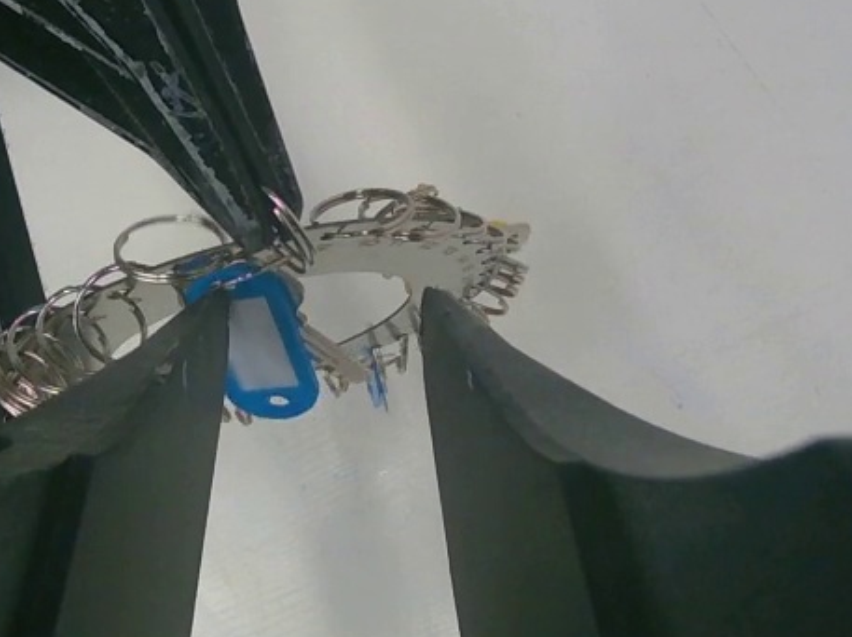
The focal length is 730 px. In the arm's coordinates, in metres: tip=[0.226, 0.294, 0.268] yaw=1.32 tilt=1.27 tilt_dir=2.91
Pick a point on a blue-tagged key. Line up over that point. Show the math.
Blue-tagged key: pixel (273, 382)
Where the gripper would land: (372, 438)
Gap right in the picture ≈ -0.013 m
Gap up in the picture ≈ -0.013 m (as if seen from straight overhead; perspective puts the point's pixel above the landing spot)
Picture right, in the arm's axes = (cos(yaw), sin(yaw)) = (cos(1.32), sin(1.32)) = (0.248, 0.969)
Picture up, in the arm's axes = (-sin(yaw), cos(yaw)) = (-0.969, 0.248)
Move = gap right × picture right + gap up × picture up = -0.013 × (0.248, 0.969) + (-0.013) × (-0.969, 0.248) = (0.009, -0.016) m
Goal = tip + move = (0.226, 0.294) + (0.009, -0.016) = (0.235, 0.278) m
Distance to move = √(0.009² + (-0.016)²) = 0.018 m
Lined up before moving (within 0.02 m)? 0.018 < 0.02, so yes
